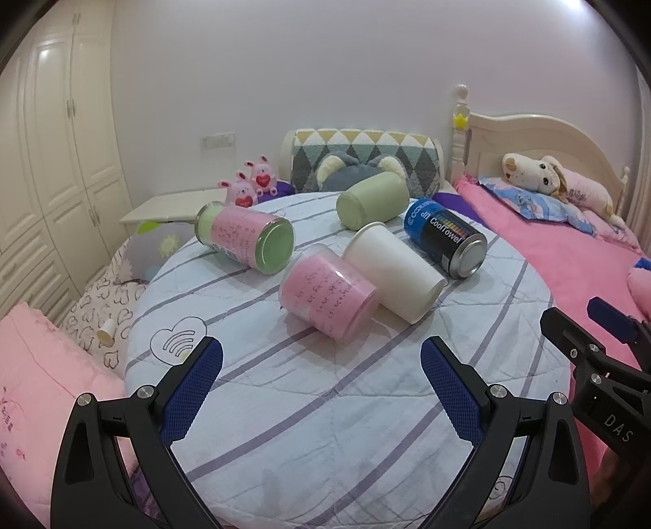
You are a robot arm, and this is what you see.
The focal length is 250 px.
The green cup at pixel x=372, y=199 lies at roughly 0.350 m from the camera.
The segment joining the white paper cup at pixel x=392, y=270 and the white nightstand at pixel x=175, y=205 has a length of 1.405 m.
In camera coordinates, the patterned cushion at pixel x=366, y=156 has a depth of 0.989 m.
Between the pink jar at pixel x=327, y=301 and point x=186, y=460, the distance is 0.162 m.
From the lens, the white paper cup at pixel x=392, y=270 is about 0.212 m away.
